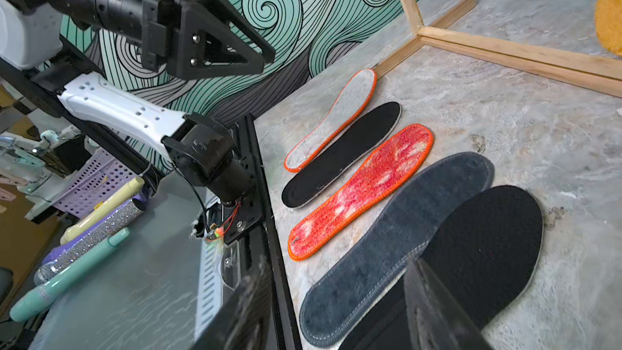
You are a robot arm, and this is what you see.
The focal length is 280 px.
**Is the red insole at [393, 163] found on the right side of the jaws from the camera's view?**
Yes

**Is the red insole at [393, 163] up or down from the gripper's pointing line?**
Go down.

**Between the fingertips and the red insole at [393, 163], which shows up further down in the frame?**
In the frame, the fingertips appear further down.

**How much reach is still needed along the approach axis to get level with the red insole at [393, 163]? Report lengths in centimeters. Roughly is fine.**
The red insole at [393, 163] is 26 cm ahead.

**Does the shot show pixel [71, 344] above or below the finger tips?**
In the shot, pixel [71, 344] is below the finger tips.

